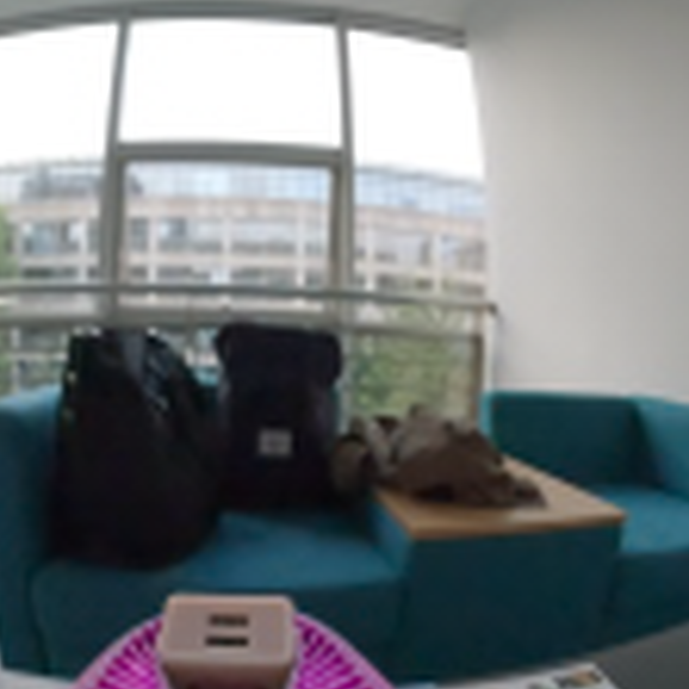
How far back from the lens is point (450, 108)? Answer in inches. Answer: It's roughly 123.8 inches from the lens.
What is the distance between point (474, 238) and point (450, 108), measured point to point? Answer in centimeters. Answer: Somewhere around 84.3 centimeters.
